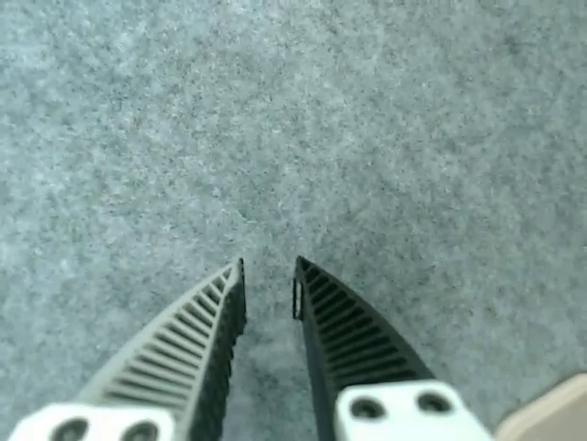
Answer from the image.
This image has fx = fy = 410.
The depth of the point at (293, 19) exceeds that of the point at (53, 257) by 2.4 cm.
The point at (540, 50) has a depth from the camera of 18.6 cm.
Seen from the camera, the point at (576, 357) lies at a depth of 17.3 cm.
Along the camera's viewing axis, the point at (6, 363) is 13.1 cm out.
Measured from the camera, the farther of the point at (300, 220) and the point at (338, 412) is the point at (300, 220).
